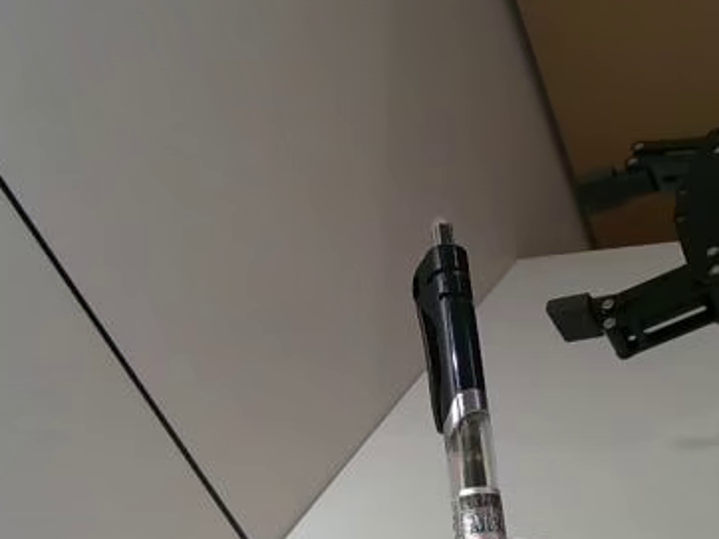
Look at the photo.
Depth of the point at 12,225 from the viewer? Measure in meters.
It's roughly 0.467 meters from the lens.
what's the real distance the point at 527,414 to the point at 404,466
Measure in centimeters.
~10.2 centimeters
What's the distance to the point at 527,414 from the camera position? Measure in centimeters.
Looks like 58.4 centimeters.
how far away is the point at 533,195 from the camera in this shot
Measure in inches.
Looks like 34.2 inches.
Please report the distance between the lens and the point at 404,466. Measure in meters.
I'd say 0.590 meters.
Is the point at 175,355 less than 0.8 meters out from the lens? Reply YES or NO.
YES
